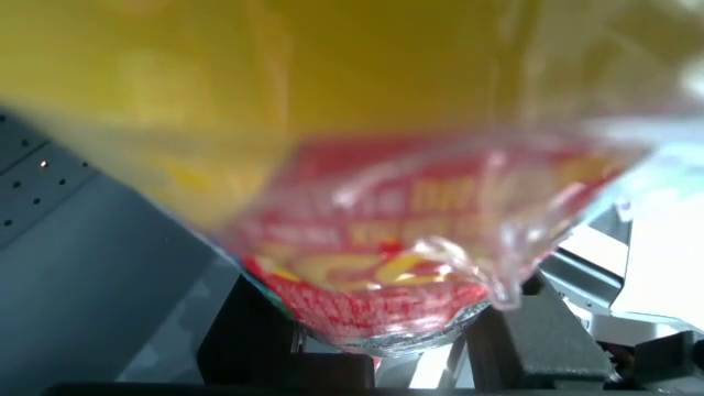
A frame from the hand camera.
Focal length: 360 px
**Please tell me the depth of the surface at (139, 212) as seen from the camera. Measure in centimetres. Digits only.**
31.7

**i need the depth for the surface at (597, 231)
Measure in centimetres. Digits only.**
44.9

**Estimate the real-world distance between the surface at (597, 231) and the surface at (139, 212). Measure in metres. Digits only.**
0.516

